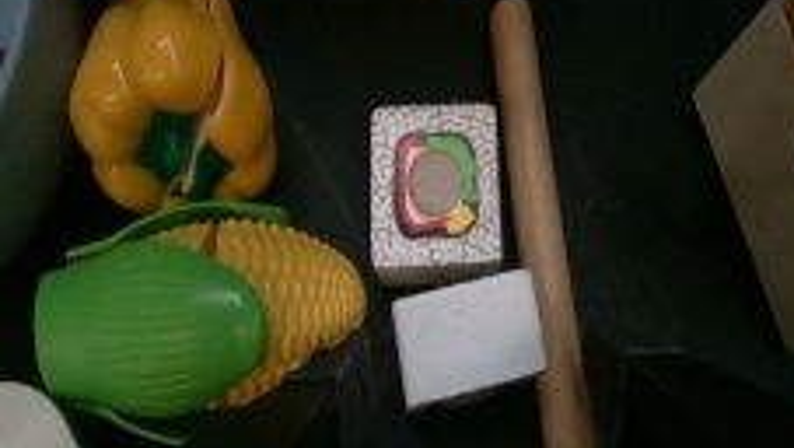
How far off is the wooden mallet near [543, 257] from the yellow pepper near [169, 75], in cm? Digits only.
10.9
How much does the plain white block measure along its longest side, in cm? Digits only.
3.6
how far away is the wooden mallet from the camera in this shot
In cm, please. Digits only.
16.7
Camera-to-yellow pepper range, in cm? Digits only.
13.8
depth of the plain white block
In cm, please. Digits only.
14.0
